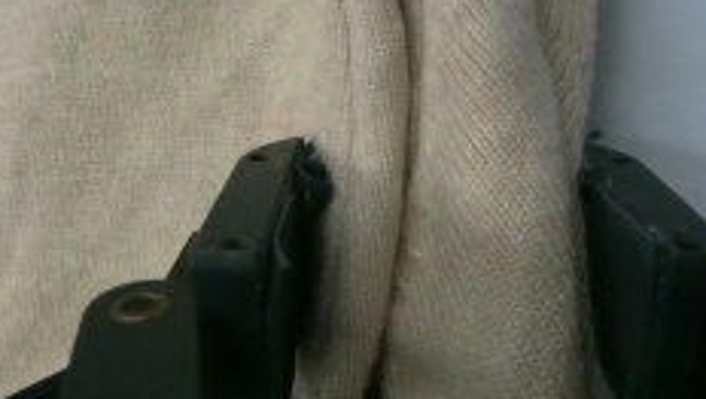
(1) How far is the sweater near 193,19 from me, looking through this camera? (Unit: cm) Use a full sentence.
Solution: The camera depth at the sweater near 193,19 is 11.3 cm.
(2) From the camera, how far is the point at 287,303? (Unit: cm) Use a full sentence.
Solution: The depth of the point at 287,303 is 7.5 cm.
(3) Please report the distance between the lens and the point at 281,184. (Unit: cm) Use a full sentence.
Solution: The z-distance from the camera to the point at 281,184 is 7.8 cm.
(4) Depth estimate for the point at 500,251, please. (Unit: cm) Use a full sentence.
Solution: The camera depth at the point at 500,251 is 7.2 cm.
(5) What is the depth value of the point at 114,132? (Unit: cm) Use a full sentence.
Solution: From the lens, the point at 114,132 is about 10.5 cm away.
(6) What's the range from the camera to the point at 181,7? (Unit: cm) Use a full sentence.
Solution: Measured from the camera, the point at 181,7 is 11.4 cm away.
